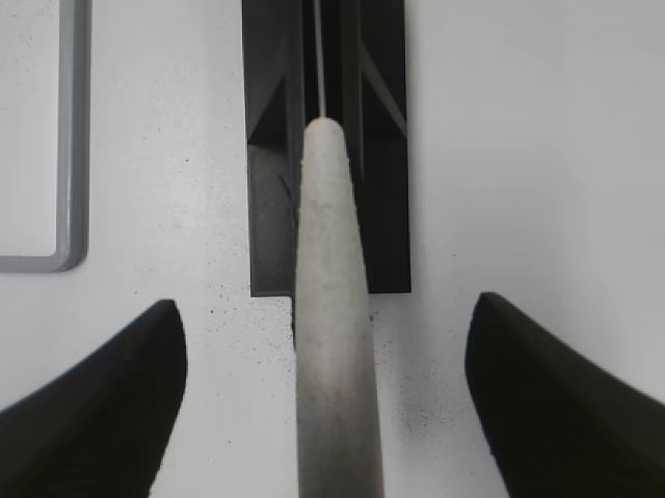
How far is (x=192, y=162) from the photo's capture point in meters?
0.25

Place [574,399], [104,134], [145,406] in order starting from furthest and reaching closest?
[104,134] > [145,406] > [574,399]

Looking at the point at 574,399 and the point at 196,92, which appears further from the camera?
the point at 196,92

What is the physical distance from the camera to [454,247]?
25.5cm

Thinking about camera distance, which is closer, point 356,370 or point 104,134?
point 356,370

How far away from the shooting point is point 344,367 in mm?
106

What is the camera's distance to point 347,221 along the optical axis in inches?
4.54

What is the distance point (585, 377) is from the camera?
0.08 meters

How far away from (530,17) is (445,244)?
0.12 m

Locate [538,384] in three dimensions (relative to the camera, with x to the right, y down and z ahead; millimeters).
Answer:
(34, 26, 87)

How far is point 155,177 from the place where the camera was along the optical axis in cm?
25.3

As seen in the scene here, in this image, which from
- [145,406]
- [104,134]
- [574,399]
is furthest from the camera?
[104,134]

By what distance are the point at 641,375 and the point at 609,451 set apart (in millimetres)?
231

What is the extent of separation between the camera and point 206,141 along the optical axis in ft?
0.83

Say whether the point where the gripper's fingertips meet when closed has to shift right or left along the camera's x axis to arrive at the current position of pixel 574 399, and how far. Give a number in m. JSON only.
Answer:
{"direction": "right", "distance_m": 0.037}

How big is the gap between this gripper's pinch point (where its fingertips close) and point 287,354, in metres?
0.14

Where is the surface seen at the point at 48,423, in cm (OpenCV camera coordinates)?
(-4.0, 2.7, 7.1)

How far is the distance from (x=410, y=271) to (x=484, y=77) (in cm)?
10.3

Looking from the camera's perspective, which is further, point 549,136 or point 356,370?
point 549,136

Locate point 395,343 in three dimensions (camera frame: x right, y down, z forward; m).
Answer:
(0.031, 0.057, 0.256)

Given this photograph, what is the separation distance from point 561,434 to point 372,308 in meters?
0.18

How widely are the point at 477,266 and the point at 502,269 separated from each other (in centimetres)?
1.3

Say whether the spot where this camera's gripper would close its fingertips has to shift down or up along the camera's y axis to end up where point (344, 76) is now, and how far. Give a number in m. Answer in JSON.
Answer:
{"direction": "up", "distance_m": 0.064}

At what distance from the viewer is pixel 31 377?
254 millimetres

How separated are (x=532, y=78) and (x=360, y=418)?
20.9 cm

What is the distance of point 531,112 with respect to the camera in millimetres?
254

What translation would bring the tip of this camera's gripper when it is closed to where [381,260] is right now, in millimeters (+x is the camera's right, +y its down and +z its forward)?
(25, -10, 129)
